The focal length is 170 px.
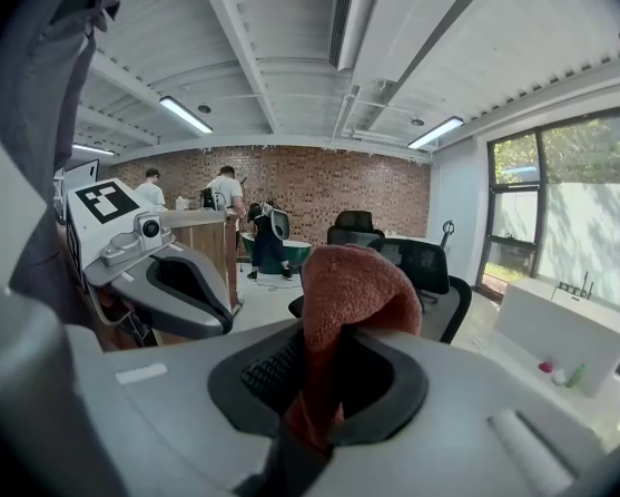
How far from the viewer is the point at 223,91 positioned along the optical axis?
5.905 ft

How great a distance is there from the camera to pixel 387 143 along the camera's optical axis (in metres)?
2.847

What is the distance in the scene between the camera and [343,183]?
3157 millimetres

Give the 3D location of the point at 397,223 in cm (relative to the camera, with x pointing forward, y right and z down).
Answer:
(332.6, 190.2, -52.7)

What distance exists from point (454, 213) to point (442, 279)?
3.202 m

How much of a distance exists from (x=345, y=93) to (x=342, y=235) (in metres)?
1.730

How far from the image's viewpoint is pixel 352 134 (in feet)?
8.508

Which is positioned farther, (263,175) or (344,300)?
(263,175)

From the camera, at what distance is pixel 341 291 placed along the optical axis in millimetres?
94

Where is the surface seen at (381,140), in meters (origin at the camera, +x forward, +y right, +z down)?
(2.756, 1.390, -2.115)

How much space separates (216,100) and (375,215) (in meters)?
3.651

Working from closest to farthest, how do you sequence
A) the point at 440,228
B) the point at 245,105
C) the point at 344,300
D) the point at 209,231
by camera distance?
the point at 344,300
the point at 209,231
the point at 245,105
the point at 440,228

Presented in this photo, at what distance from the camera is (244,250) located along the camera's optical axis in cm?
338.9

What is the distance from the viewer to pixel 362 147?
2956 millimetres

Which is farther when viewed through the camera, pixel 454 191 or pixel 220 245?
pixel 454 191

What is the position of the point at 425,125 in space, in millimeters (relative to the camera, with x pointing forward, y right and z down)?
(2181, 2083, -2217)

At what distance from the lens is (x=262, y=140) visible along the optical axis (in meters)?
2.983

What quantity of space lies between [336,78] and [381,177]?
2.103m

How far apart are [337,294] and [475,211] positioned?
3431 millimetres

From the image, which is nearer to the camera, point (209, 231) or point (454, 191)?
point (209, 231)

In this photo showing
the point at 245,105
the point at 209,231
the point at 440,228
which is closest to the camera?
the point at 209,231

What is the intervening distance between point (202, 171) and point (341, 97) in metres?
3.077

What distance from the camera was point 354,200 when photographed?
3224 millimetres
